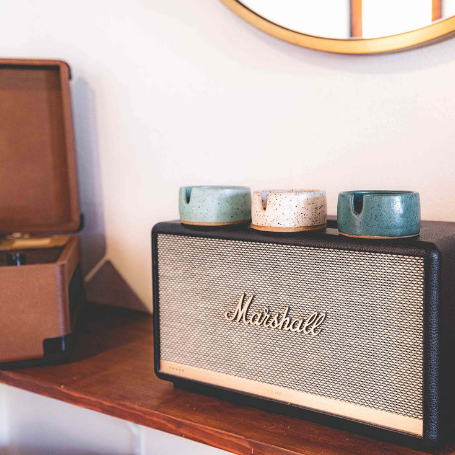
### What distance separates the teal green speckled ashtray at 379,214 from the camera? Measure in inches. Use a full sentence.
The teal green speckled ashtray at 379,214 is at a depth of 30.6 inches.

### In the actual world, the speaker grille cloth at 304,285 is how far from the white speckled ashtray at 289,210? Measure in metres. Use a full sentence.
The speaker grille cloth at 304,285 and the white speckled ashtray at 289,210 are 0.089 metres apart.

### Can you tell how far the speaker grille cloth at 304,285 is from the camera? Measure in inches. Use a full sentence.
Relative to the camera, the speaker grille cloth at 304,285 sits at a depth of 32.4 inches.

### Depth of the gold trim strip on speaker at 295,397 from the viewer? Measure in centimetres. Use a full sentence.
The depth of the gold trim strip on speaker at 295,397 is 84.2 centimetres.

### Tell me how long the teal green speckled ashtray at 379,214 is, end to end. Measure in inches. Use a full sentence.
The span of the teal green speckled ashtray at 379,214 along its longest direction is 3.6 inches.

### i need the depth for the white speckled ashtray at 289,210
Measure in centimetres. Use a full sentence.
From the viewpoint of this photo, the white speckled ashtray at 289,210 is 83.4 centimetres away.

